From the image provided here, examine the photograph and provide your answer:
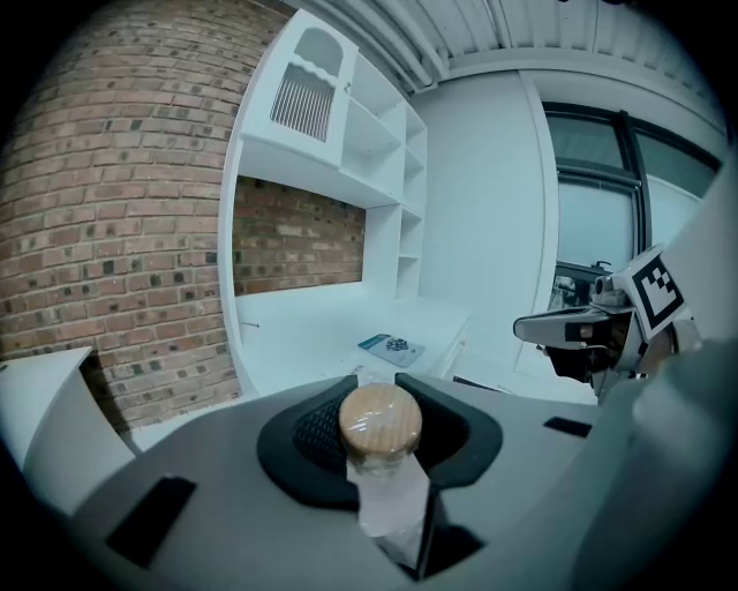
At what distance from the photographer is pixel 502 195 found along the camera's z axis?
2.942ft

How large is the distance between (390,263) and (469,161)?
98.5 centimetres

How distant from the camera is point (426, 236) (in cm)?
119.9

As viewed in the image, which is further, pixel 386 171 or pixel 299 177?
pixel 386 171

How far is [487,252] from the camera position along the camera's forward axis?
1012mm

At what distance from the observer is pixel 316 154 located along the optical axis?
1.291 ft

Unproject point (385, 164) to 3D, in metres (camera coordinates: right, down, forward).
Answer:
(0.075, -0.669, 0.776)

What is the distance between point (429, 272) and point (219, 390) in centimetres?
139.0

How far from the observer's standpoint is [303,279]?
800 mm

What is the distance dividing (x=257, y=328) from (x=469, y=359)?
52.85 inches

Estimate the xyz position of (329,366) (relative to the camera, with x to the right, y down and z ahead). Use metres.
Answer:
(-0.089, 0.154, 0.348)

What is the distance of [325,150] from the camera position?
0.410 metres

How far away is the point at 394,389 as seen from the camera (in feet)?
0.292

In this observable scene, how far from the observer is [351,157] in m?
0.777

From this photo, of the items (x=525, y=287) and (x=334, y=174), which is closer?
(x=334, y=174)

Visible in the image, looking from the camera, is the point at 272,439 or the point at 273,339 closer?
the point at 272,439

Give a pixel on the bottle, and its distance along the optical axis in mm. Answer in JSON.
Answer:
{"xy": [377, 421], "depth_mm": 75}

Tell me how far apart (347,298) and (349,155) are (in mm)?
769
